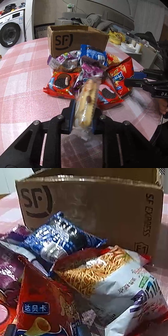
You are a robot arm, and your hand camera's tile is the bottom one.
(1) Less than 50 cm between the lens and the box @ column 98, row 202?
(a) Yes (b) No
Solution: a
(2) In this picture, how far from the camera is point column 141, row 260?
(a) 25.1 cm (b) 39.7 cm
Solution: a
(3) What's the depth of the red chip bag @ column 47, row 317 in this frame?
(a) 22.8 cm (b) 10.6 cm (c) 49.1 cm
Solution: b
(4) How far away from the viewer does the white stick-snack bag @ column 123, row 287 sit?
(a) 26.0 cm (b) 76.2 cm (c) 15.2 cm (d) 44.5 cm
Solution: c
(5) Which of these two is further from the camera: point column 154, row 295, point column 61, row 293?
(a) point column 154, row 295 (b) point column 61, row 293
Solution: a
(6) Distance between the red chip bag @ column 47, row 317 and the white stick-snack bag @ column 123, row 287 please
(a) 7.3 cm (b) 4.7 cm (c) 17.3 cm (d) 11.2 cm
Solution: a
